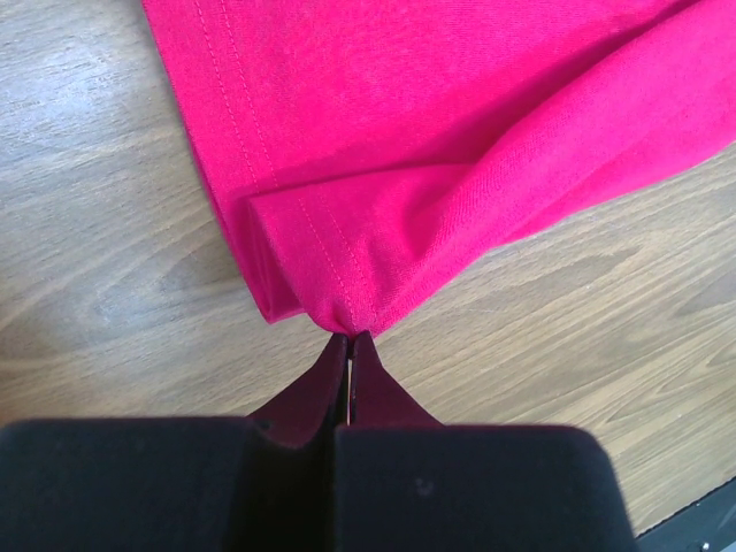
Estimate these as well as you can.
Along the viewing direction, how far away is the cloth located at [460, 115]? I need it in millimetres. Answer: 172 millimetres
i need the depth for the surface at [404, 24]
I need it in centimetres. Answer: 15.1 centimetres
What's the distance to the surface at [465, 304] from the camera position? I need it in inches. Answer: 8.4 inches
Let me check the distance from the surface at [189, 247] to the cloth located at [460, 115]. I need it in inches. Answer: 4.4 inches
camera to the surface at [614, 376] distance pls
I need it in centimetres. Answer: 28.6 centimetres
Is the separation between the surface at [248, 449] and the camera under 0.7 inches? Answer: nope
